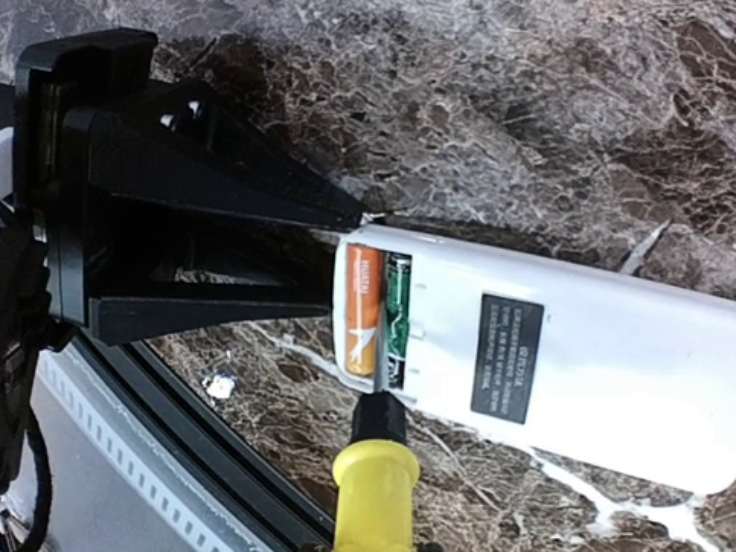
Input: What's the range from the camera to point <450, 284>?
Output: about 0.141 meters
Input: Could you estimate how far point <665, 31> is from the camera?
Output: about 0.108 meters
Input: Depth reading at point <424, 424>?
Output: about 0.178 meters
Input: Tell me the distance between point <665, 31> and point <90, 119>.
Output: about 0.146 meters
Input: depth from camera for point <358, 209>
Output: about 0.154 meters
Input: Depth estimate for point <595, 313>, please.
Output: about 0.122 meters
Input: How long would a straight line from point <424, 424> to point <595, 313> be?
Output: about 0.080 meters
